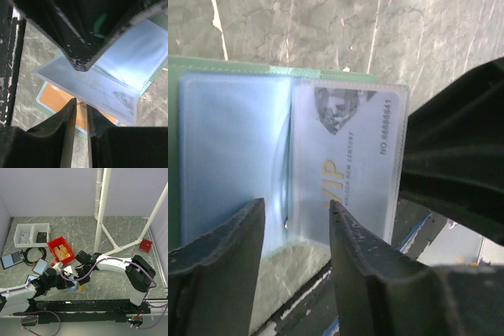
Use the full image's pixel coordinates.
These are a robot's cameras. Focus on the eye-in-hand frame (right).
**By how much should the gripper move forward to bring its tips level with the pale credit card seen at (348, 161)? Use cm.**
Ignoring sideways offset, the pale credit card seen at (348, 161) is ahead of the fingertips along the gripper's pointing direction by 0.9 cm.

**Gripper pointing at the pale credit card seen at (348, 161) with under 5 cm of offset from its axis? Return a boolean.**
True

